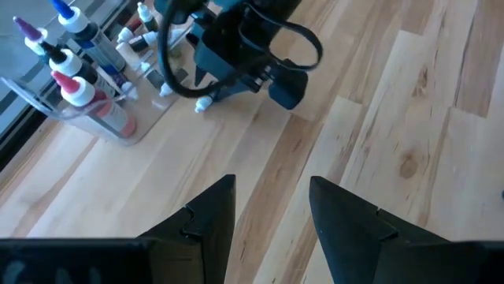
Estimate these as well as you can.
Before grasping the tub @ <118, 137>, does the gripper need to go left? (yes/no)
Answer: yes
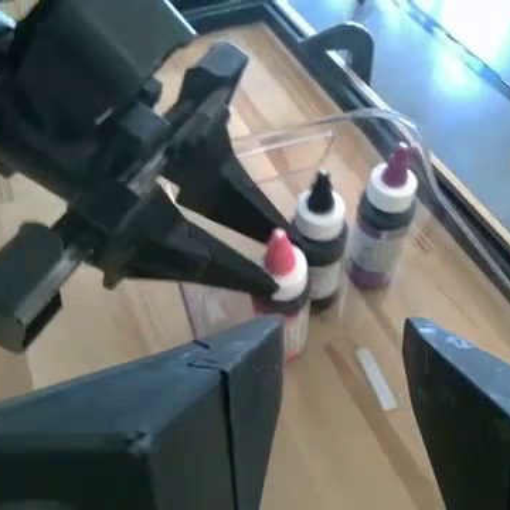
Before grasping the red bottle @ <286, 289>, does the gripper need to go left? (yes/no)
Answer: yes
